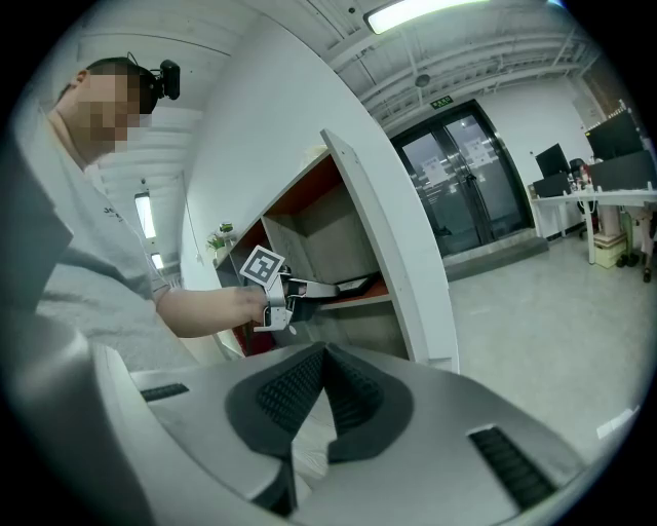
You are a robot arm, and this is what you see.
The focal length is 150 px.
(1) For my depth test, please say which of the spot at column 314, row 133 and the spot at column 291, row 352 is the farther object.
Solution: The spot at column 314, row 133
(2) Please tell me whether the spot at column 272, row 183 or the spot at column 276, row 321 is farther from the camera.
Solution: The spot at column 272, row 183
(3) Where along the depth axis is the spot at column 337, row 185, counting from the camera?
Solution: 38.5cm
(4) Compare the spot at column 239, row 314 with the spot at column 187, row 269: which one is closer to the camera?
Solution: The spot at column 239, row 314
(5) Straight-line distance, the spot at column 314, row 133 to the spot at column 291, row 352?
Solution: 53.1cm
